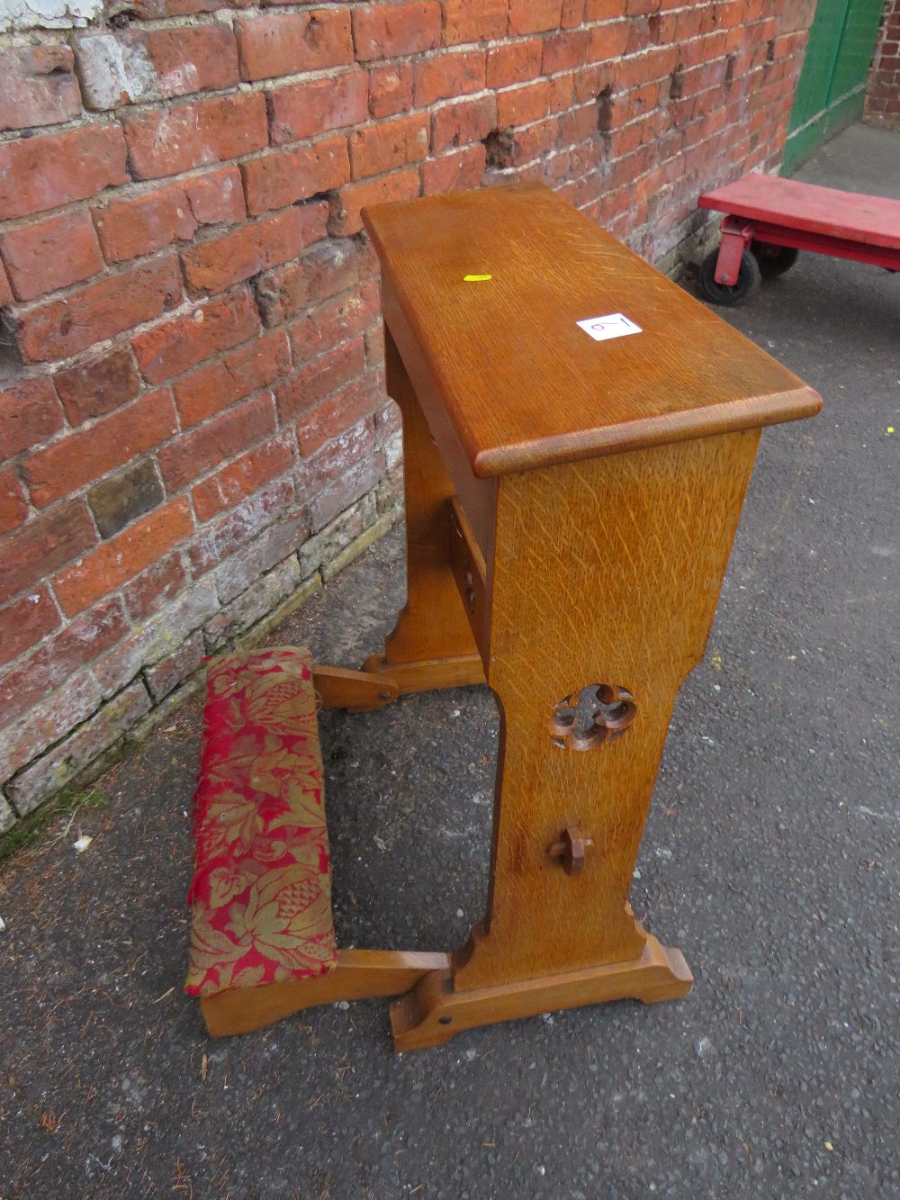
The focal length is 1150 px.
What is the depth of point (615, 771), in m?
1.14
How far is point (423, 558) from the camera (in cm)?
156.1
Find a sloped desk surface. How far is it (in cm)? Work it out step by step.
Location: (544, 346)
Opposite edges: (367, 227), (810, 414)
Span in the image = sqrt((810 - 367)^2 + (414 - 227)^2) = 481 px
True span ≈ 42.2 cm
Distance from the camera = focal length * true span / span in the image = 1150 * 42.2 / 481 = 100.9 cm
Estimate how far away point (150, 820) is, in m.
1.52
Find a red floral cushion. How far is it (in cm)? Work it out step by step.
Location: (259, 829)
Opposite edges: (255, 986), (266, 649)
Span in the image = sqrt((266 - 255)^2 + (986 - 649)^2) = 337 px
True span ≈ 38.6 cm
Distance from the camera = focal length * true span / span in the image = 1150 * 38.6 / 337 = 131.7 cm
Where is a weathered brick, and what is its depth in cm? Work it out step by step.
Location: (99, 311)
Opposite edges: (18, 346), (180, 275)
Span in the image = sqrt((180 - 18)^2 + (346 - 275)^2) = 177 px
True span ≈ 20.4 cm
Distance from the camera = focal length * true span / span in the image = 1150 * 20.4 / 177 = 132.5 cm
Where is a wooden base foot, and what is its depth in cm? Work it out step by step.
Location: (533, 996)
Opposite edges: (391, 1023), (689, 969)
Span in the image = sqrt((689 - 391)^2 + (1023 - 969)^2) = 303 px
True span ≈ 33.9 cm
Distance from the camera = focal length * true span / span in the image = 1150 * 33.9 / 303 = 128.7 cm
